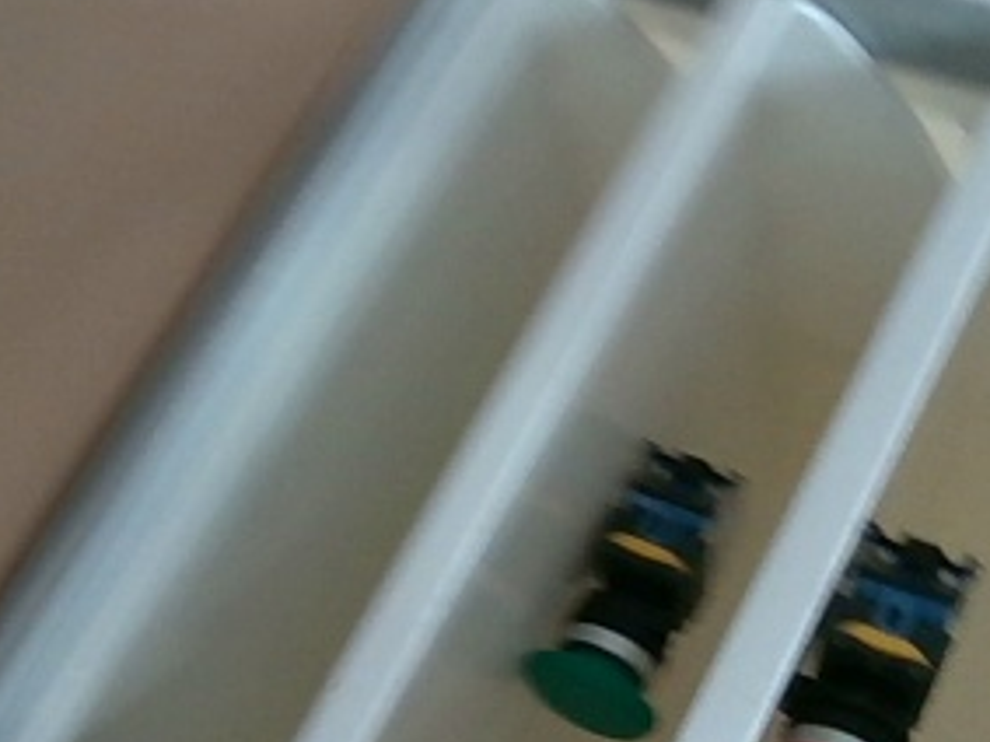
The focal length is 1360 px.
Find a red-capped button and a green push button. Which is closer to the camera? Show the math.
Red-capped button: at (855, 719), depth ≈ 30.9 cm
Green push button: at (666, 582), depth ≈ 35.9 cm
Depths: 30.9 < 35.9
Closer to the camera: red-capped button
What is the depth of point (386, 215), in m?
0.33
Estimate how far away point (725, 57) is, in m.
0.30
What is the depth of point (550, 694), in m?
0.37
